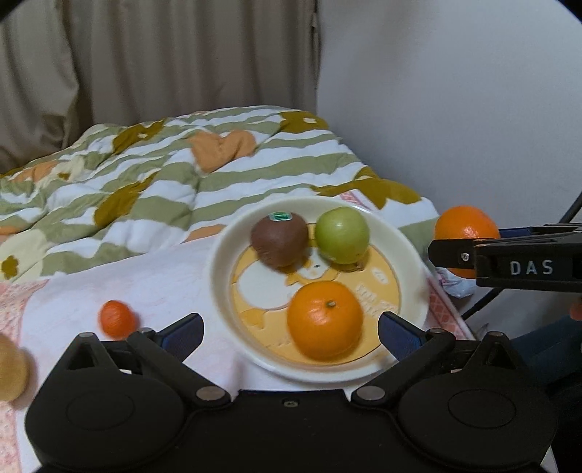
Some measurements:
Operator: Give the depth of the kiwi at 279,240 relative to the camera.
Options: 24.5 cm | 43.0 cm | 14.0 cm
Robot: 24.5 cm
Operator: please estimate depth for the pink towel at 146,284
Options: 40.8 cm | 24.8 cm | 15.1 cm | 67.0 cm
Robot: 24.8 cm
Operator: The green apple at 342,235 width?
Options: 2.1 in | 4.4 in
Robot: 2.1 in
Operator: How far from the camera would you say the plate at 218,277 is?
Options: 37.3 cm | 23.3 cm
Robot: 23.3 cm
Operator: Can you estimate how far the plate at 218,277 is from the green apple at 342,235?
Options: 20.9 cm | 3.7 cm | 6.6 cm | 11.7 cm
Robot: 11.7 cm
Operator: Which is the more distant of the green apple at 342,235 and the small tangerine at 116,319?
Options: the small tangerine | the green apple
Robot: the green apple
